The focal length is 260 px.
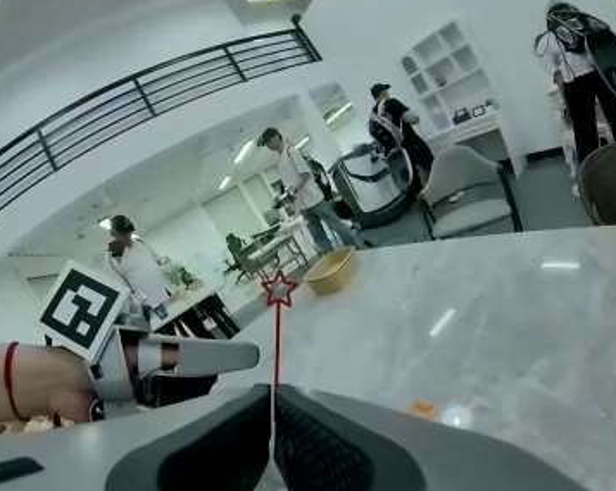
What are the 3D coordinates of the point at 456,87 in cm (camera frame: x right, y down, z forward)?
(188.8, -197.6, 283.6)

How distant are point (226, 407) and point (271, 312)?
0.694 metres

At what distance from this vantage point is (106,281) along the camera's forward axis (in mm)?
173

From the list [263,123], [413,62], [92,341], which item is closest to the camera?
[92,341]

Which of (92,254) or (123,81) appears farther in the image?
(92,254)

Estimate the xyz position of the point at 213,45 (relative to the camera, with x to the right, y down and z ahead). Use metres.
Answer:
(-1.377, -3.141, 3.339)

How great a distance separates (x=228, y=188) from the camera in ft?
14.732

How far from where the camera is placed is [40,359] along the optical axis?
13.1 cm

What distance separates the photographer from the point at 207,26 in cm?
331.1

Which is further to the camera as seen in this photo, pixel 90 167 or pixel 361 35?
pixel 361 35

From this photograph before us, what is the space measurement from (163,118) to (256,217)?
2301mm

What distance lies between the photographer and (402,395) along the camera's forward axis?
0.290m

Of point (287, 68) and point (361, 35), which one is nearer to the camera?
point (361, 35)

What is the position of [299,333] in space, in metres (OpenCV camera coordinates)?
(-0.017, 0.197, 0.563)

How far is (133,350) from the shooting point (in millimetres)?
174

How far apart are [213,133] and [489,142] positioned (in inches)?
140.92

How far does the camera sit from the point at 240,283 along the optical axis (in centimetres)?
366.5

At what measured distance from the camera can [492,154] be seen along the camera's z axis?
285.6cm

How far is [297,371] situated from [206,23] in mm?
5029

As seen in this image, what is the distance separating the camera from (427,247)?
625mm

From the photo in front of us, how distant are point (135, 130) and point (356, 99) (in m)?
3.318

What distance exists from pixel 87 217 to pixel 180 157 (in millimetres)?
1713

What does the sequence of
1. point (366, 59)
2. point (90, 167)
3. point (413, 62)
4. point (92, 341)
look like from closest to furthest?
point (92, 341)
point (90, 167)
point (413, 62)
point (366, 59)
